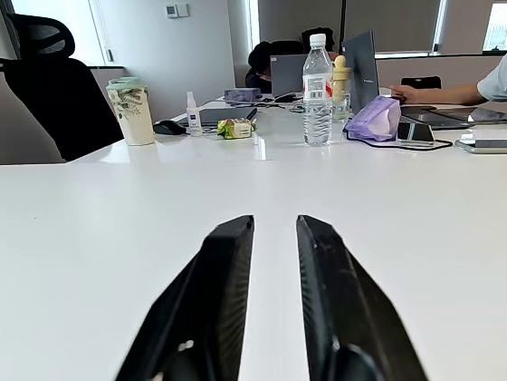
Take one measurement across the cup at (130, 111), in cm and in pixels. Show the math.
Real span ≈ 7.6 cm
Edges: (116, 115), (148, 107)
Apparent span = sqrt((148 - 116)^2 + (115 - 107)^2) = 33 px
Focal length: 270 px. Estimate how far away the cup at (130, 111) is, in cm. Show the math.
Depth = focal length * real span / apparent span = 270 * 7.6 / 33 = 62.2 cm
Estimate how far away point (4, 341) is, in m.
0.194
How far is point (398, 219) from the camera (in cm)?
32.5
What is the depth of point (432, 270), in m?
0.243
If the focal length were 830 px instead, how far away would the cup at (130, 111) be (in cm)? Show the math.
Depth = focal length * real span / apparent span = 830 * 7.6 / 33 = 191.2 cm
